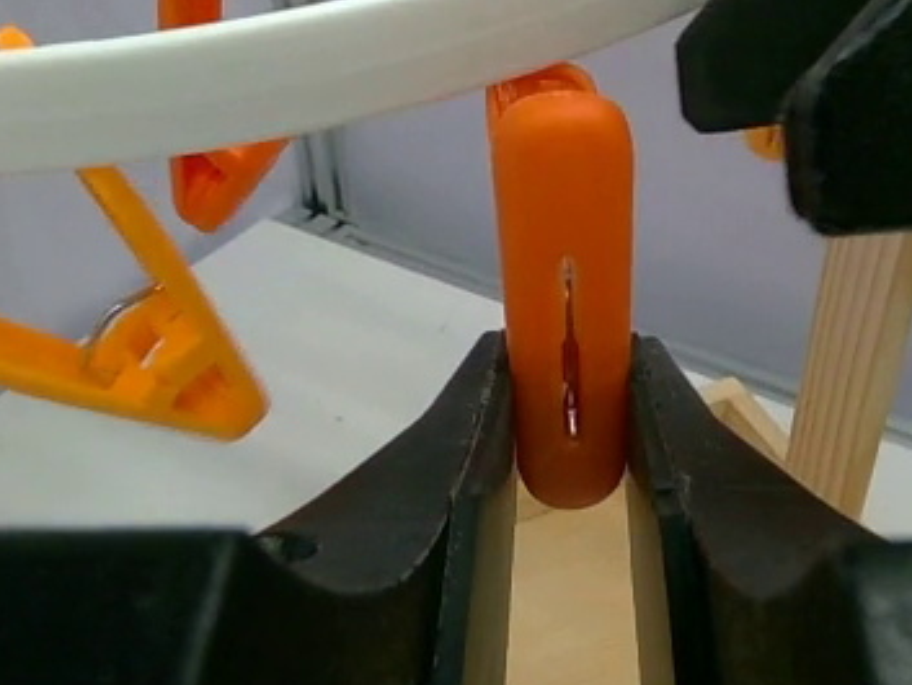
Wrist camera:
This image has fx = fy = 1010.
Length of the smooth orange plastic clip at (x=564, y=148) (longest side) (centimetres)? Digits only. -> 6
